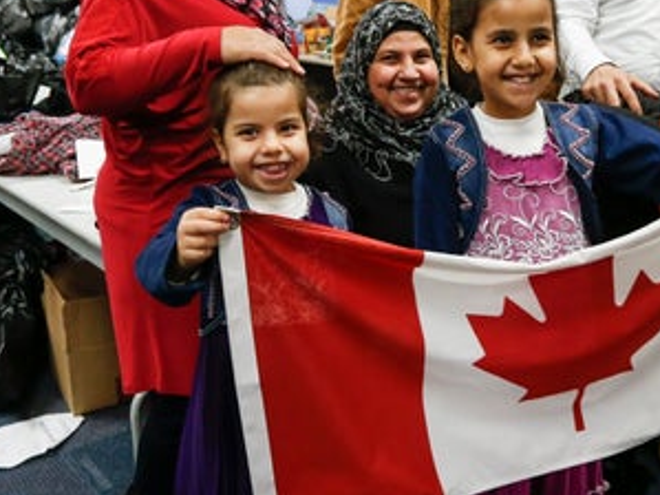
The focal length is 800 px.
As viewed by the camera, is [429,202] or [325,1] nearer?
[429,202]

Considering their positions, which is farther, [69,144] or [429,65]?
[69,144]

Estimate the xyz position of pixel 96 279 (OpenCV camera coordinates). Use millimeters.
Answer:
(-752, 100, 2709)

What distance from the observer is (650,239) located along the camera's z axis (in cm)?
128

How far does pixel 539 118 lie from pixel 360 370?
0.57 metres

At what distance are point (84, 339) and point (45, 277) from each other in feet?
0.89

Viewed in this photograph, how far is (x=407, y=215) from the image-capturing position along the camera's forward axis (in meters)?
1.57

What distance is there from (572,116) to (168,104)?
760mm

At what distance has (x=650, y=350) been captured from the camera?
1347mm

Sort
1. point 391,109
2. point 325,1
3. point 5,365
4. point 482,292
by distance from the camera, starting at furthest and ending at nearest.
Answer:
point 325,1
point 5,365
point 391,109
point 482,292

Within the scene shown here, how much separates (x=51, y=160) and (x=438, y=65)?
5.89 ft

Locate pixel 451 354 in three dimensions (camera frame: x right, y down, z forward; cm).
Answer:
(20, 18, 131)

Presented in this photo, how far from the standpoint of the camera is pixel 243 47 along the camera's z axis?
1414 mm

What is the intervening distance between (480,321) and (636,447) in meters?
0.50

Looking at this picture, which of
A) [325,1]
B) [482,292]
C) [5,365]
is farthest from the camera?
[325,1]

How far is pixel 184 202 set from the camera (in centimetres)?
148

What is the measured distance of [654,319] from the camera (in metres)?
1.33

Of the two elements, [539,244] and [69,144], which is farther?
[69,144]

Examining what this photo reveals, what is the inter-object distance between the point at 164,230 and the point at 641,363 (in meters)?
0.85

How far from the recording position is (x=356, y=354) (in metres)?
1.30

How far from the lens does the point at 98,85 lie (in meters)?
1.50

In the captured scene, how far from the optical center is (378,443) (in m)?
1.33

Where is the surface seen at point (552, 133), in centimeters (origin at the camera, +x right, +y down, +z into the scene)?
(41, -21, 143)
